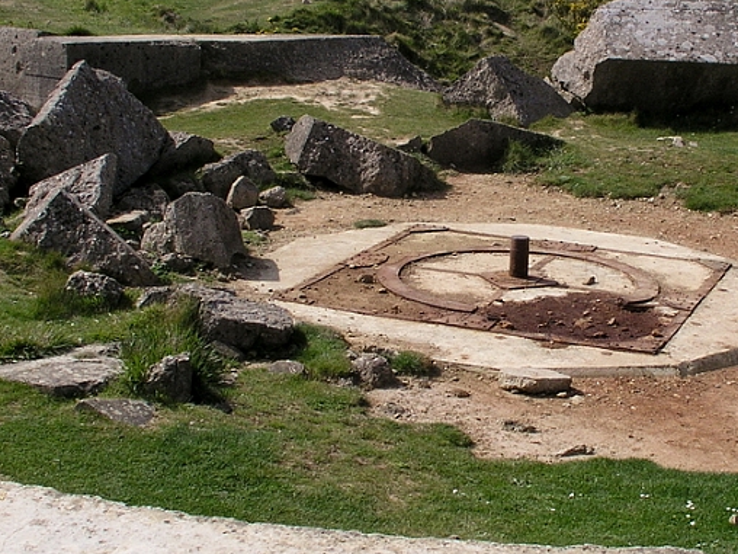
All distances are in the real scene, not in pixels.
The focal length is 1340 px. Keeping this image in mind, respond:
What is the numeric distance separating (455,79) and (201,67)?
4.04 m

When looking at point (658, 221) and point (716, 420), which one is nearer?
point (716, 420)

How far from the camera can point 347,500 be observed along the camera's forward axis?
6.06m

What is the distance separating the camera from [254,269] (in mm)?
10486

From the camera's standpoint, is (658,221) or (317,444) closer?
(317,444)

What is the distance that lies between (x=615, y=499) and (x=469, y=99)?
10697mm

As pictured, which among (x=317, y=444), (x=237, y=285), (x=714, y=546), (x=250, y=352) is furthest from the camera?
(x=237, y=285)

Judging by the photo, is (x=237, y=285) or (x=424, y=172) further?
(x=424, y=172)

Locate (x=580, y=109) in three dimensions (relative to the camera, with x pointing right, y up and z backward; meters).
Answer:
(2.75, 2.17, -17.31)

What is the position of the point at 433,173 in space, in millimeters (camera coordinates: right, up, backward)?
(674, 1070, -13919)

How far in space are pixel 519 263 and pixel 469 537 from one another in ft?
15.8

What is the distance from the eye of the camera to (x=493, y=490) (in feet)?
20.9

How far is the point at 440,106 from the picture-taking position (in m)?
16.4

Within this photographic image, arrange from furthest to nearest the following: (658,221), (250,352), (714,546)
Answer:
(658,221), (250,352), (714,546)

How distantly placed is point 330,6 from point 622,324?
10.7m

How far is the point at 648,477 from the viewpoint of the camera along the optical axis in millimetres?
6636

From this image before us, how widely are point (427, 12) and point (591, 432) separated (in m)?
13.5

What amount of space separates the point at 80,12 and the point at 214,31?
1.72 m

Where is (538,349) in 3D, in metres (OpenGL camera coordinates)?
(1.12, -0.48, -8.77)

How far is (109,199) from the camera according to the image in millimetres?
10899

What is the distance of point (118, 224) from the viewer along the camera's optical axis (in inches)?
423

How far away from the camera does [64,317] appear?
27.0ft

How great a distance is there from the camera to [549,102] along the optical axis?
55.6ft
